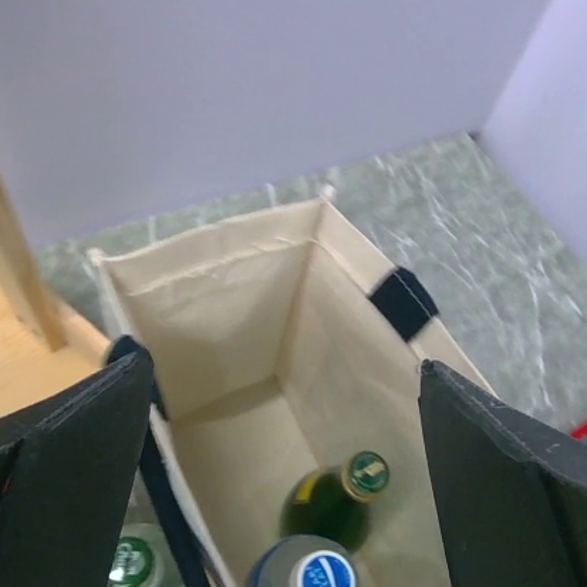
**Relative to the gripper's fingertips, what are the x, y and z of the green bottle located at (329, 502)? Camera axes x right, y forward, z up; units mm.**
20, 211, -111

